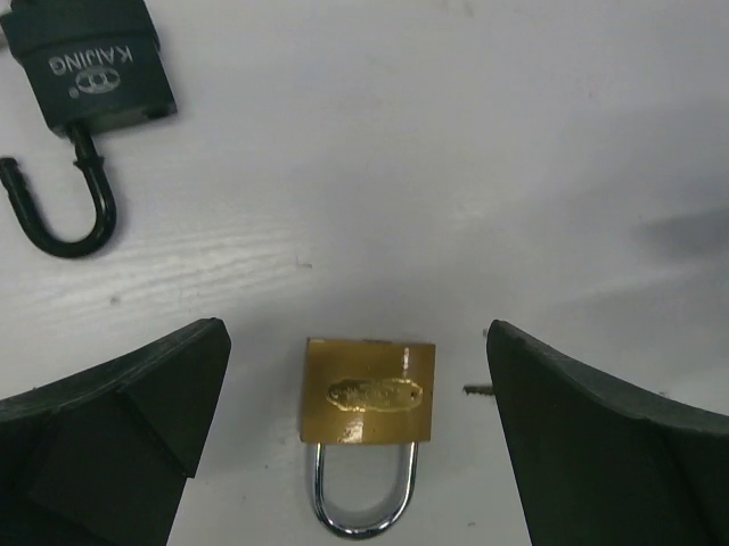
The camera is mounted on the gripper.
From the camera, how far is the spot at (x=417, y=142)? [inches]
~9.7 inches
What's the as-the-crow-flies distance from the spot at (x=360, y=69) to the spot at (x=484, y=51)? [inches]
~3.1 inches
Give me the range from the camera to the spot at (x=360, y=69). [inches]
~9.5 inches
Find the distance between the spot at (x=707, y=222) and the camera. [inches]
~11.7 inches
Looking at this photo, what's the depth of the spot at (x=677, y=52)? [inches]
~11.7 inches
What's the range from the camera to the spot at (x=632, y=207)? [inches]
~11.1 inches
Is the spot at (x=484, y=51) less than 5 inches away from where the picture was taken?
no
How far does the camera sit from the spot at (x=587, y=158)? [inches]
~10.8 inches
